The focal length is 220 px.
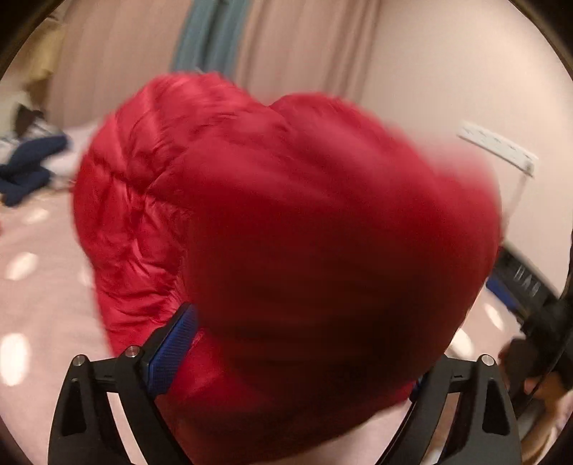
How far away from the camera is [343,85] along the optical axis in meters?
1.236

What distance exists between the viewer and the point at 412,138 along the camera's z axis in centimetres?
97.4

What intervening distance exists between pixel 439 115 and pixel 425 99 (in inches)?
5.59

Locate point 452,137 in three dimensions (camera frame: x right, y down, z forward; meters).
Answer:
(0.802, -0.525, 0.745)

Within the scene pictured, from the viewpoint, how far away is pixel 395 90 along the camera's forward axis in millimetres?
1008

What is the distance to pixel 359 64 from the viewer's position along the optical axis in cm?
114.7

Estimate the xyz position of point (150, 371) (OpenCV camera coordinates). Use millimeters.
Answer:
(-51, 48, 62)

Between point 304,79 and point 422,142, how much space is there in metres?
0.850

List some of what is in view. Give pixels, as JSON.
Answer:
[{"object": "red jacket", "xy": [286, 250]}]

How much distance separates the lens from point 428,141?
0.880 metres

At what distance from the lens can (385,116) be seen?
1128 mm

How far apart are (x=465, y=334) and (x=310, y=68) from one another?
1581mm

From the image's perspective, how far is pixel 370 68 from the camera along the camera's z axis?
3.769 ft

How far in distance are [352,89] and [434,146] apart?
0.812 m

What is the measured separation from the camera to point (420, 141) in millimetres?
933
